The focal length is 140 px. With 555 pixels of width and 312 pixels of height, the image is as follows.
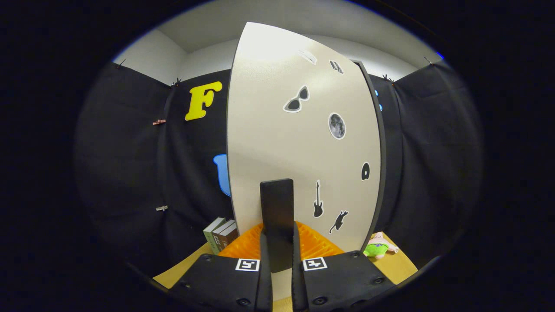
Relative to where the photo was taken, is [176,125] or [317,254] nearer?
[317,254]

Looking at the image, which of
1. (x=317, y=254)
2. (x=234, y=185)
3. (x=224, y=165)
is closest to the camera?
(x=317, y=254)

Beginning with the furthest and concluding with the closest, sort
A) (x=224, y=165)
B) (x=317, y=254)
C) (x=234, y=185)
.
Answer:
1. (x=224, y=165)
2. (x=234, y=185)
3. (x=317, y=254)

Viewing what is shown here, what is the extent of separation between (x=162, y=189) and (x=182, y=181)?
0.230 meters

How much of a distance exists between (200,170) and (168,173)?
320mm

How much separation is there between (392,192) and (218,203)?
3.957ft

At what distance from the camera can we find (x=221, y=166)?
2.419 feet

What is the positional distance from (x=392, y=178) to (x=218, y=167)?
1164mm

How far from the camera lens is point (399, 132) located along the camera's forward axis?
0.778 metres

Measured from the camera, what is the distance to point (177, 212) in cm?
76.1

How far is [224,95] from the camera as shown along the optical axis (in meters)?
0.733

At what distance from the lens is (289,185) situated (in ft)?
0.398

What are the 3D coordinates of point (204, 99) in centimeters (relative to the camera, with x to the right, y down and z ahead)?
(-50.2, -46.7, 74.8)

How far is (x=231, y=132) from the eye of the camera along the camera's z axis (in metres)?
0.115

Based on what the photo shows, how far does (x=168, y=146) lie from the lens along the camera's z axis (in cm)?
79.6

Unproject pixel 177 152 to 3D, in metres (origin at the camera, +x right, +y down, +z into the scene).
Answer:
(-0.699, -0.072, 0.770)

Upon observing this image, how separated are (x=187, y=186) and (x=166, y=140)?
440mm

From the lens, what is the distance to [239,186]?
0.387 ft

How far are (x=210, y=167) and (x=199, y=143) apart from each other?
192mm

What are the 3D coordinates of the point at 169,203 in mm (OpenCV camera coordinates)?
(-811, 352, 755)

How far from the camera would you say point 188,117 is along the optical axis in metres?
0.765

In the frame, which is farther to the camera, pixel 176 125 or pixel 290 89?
pixel 176 125
